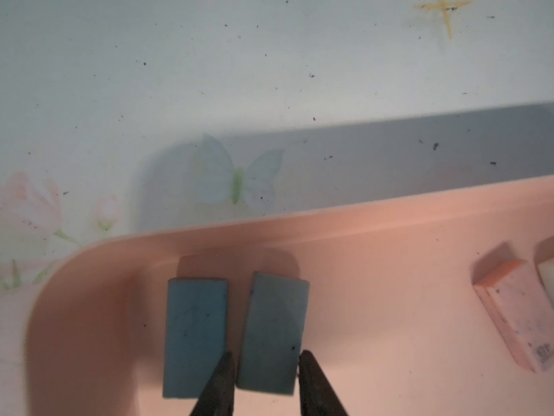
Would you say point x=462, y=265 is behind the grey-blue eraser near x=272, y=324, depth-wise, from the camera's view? yes
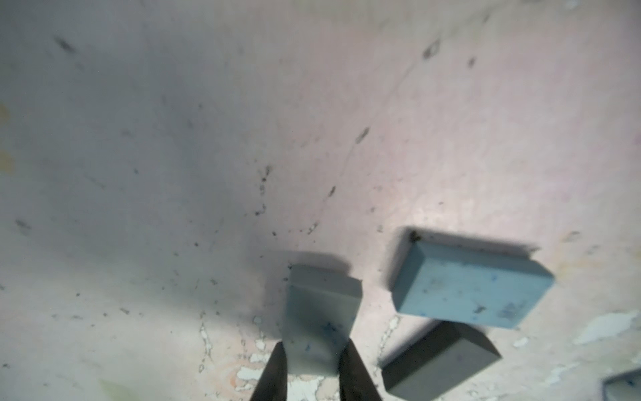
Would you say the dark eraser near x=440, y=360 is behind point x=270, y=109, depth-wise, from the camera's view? yes
